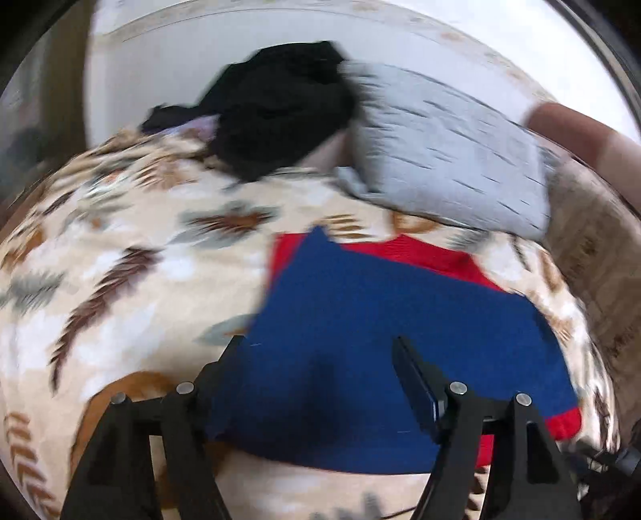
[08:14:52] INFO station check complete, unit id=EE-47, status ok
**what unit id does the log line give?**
EE-47

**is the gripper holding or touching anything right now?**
looks like the blue cloth

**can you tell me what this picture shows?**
a black two-fingered gripper reaches over a bed with a cream leaf-print blanket, where a blue and red cloth lies in front of a grey pillow and a bundle of black fabric.

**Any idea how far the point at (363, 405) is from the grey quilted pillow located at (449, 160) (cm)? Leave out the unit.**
44.4

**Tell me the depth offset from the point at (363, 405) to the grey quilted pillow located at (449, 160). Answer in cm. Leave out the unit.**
21.7

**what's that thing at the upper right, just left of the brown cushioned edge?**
it's a light grey pillow with a textured pattern.

